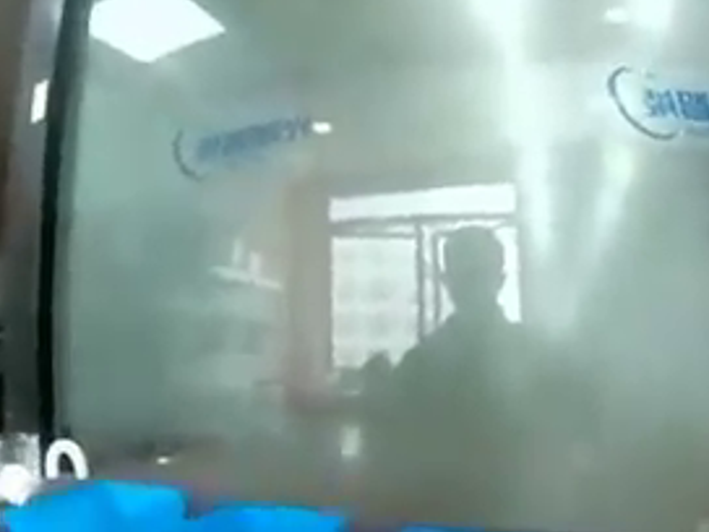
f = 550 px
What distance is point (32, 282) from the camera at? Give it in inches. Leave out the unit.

34

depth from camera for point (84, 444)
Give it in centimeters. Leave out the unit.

84

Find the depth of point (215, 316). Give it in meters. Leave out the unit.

0.78

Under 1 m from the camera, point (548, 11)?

Yep

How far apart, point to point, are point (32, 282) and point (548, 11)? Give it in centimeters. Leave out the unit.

94

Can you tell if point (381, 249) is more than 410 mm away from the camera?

Yep

